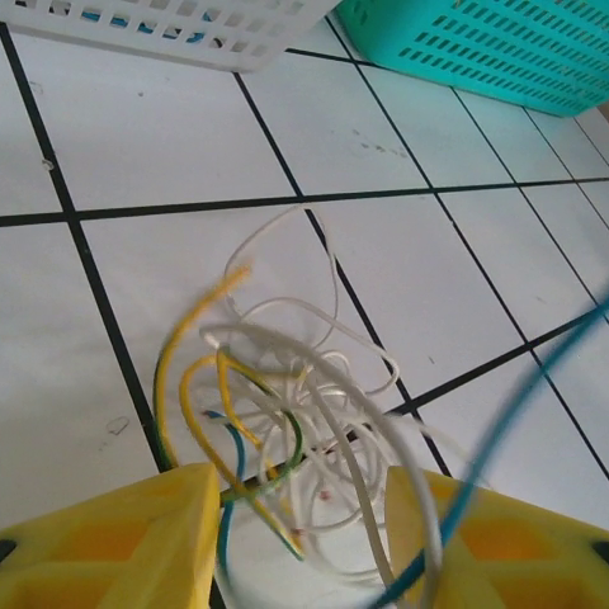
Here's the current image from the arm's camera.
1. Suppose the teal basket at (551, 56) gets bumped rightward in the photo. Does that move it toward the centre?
No.
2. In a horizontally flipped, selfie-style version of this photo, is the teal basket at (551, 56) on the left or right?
Left.
